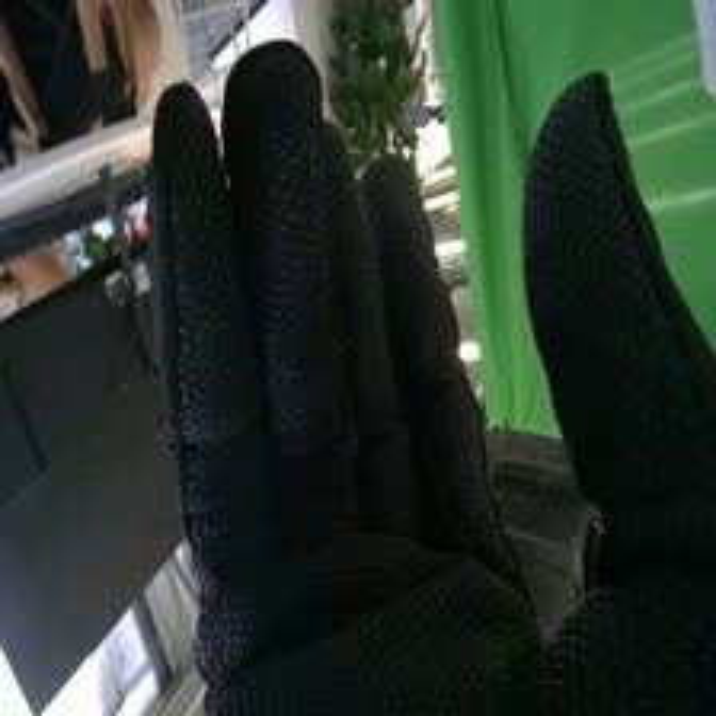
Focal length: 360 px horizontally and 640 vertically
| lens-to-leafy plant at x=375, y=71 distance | 213.3cm |
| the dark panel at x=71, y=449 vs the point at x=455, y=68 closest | The dark panel at x=71, y=449 |
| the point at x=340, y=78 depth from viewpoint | 222.3cm |
